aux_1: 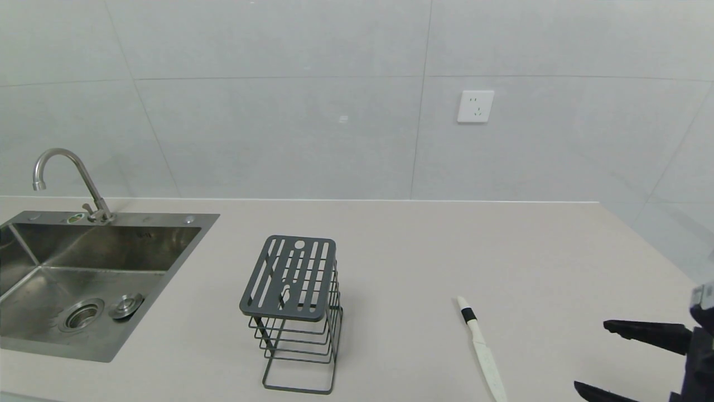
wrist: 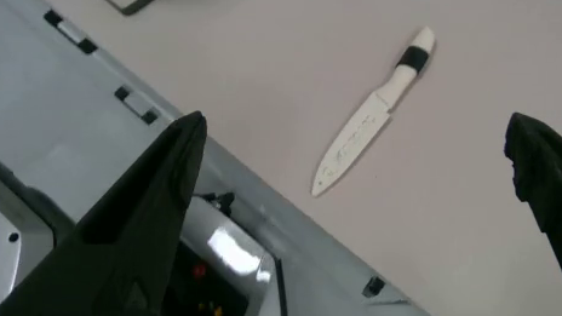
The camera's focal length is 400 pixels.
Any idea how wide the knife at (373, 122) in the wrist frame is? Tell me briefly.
0.025 m wide.
